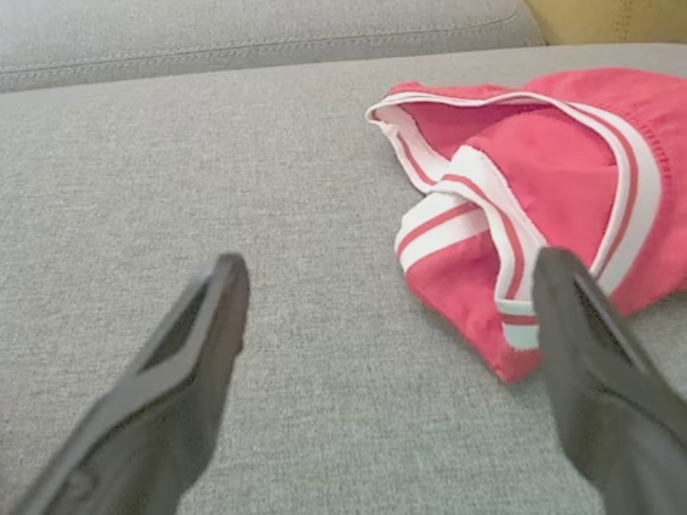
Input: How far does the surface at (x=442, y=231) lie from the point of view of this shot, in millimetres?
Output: around 239 mm
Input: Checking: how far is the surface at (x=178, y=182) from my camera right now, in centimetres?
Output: around 30.8 cm
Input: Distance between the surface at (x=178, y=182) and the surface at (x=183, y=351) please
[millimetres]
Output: around 229 mm
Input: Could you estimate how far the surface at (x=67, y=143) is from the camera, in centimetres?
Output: around 34.8 cm
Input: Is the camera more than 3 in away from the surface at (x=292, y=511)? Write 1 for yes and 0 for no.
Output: 1
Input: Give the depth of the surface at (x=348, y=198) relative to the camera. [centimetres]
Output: around 29.2 cm
